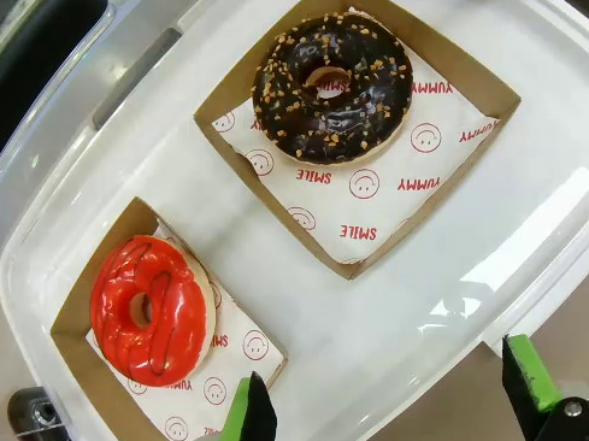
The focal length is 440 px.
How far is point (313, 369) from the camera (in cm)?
24.5
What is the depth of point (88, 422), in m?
0.249
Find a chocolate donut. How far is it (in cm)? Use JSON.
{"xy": [317, 130], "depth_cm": 23.6}
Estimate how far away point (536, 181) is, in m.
0.229
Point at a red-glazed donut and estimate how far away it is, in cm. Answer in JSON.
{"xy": [155, 353], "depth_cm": 23.5}
